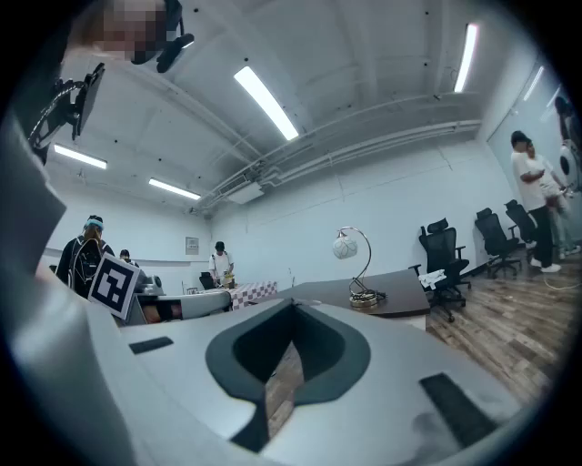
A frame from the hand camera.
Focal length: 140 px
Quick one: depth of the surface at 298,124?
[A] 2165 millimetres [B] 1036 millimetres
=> [A]
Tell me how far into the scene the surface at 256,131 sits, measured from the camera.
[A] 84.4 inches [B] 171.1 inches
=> [A]
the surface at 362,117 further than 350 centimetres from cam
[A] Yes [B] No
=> [B]
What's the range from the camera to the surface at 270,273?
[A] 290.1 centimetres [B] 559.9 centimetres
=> [A]
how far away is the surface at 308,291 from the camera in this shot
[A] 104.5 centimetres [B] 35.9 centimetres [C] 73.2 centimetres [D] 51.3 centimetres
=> [A]
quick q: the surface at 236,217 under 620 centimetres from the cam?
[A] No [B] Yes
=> [B]
